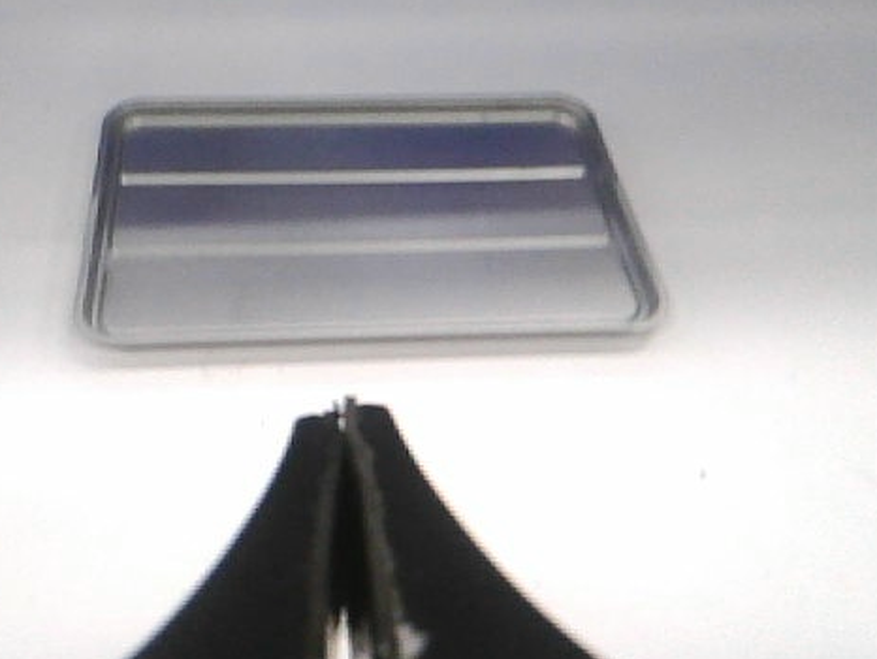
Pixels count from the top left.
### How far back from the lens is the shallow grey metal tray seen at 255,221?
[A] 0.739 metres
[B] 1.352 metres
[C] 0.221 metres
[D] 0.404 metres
[D]

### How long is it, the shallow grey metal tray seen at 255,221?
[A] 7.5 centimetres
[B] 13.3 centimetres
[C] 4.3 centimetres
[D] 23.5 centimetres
[D]

